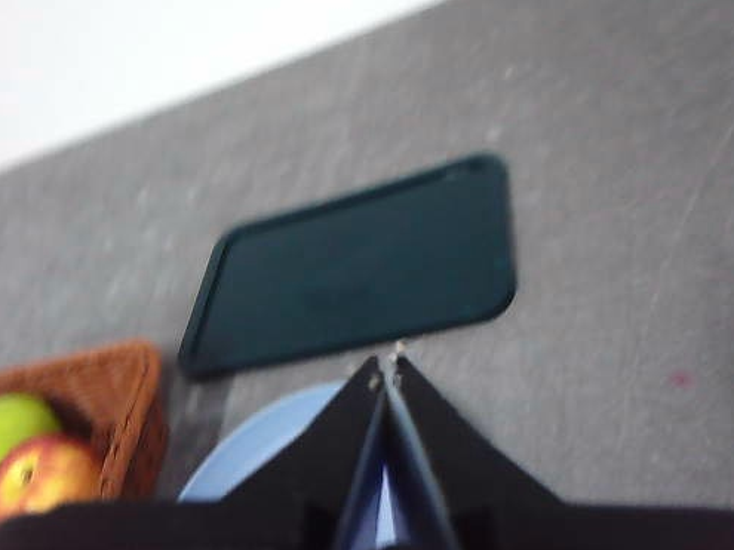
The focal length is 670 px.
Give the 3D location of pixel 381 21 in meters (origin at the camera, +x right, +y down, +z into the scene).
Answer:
(0.017, -0.291, 0.755)

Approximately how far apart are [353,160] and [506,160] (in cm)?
15.1

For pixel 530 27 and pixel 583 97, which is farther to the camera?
pixel 530 27

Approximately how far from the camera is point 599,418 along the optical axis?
35.1 cm

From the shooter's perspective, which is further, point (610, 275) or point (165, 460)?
point (165, 460)

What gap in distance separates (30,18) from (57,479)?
0.624 meters

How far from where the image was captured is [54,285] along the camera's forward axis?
2.296 feet

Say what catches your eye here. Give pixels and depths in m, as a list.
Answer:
- plate [258,446]: 0.419 m

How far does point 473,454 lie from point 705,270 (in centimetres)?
33.5

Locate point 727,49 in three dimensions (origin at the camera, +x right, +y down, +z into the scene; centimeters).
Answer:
(26.1, -16.4, 47.3)

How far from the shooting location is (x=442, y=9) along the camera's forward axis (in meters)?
0.706

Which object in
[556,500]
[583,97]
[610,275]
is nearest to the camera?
[556,500]

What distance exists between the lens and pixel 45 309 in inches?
26.64

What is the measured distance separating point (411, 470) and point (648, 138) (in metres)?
0.422

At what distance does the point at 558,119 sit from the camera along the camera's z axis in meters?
0.510

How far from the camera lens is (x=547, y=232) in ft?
1.456

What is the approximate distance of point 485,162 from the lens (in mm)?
505

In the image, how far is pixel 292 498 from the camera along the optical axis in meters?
0.079
